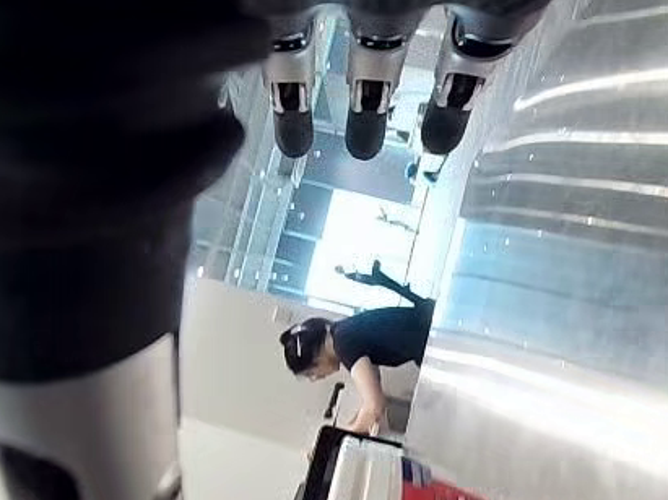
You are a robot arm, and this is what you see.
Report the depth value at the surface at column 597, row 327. About 9.7 inches.
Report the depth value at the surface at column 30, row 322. About 2.2 inches.
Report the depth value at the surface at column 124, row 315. About 2.4 inches.
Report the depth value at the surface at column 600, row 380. About 9.3 inches.
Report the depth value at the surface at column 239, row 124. About 2.5 inches.
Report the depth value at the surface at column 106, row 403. About 2.5 inches.
